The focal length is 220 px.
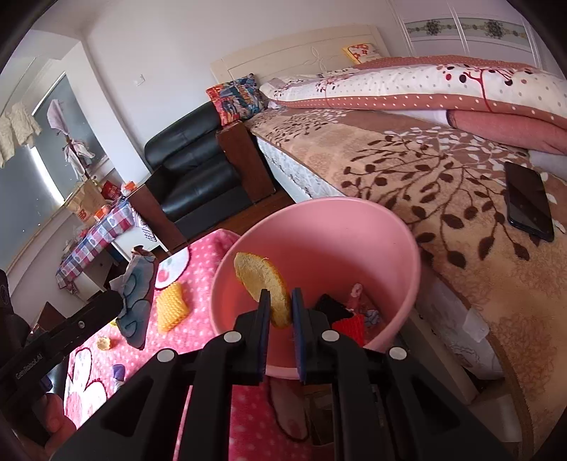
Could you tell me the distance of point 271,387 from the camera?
0.711 feet

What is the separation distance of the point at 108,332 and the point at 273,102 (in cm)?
166.0

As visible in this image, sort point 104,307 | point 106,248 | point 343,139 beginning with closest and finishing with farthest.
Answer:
point 104,307
point 343,139
point 106,248

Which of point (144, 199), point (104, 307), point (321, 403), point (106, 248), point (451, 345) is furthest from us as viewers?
point (106, 248)

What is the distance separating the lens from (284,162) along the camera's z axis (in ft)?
2.640

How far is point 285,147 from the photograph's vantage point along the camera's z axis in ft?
2.131

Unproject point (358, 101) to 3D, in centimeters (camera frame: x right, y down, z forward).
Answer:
(22.9, -41.6, 53.0)

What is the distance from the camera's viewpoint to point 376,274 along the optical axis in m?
0.301

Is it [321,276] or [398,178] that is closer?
[398,178]

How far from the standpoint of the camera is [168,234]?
4.598 ft

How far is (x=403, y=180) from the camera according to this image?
0.275 metres

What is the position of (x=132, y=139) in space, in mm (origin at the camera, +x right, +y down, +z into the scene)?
(-1364, -921, 1483)

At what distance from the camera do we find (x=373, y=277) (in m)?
0.312

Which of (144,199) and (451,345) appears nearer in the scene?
(451,345)

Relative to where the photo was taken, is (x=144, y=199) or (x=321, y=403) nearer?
(x=321, y=403)

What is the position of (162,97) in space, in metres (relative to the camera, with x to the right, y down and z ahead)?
(-1.051, -1.256, 1.397)

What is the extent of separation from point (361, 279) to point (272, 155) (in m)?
0.829

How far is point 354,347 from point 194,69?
2.111m

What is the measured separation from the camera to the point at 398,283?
0.237 meters

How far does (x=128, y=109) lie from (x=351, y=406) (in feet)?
7.507

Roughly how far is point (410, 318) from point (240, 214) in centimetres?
126.4

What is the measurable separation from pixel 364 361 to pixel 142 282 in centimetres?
15.4

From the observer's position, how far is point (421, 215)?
0.745 ft
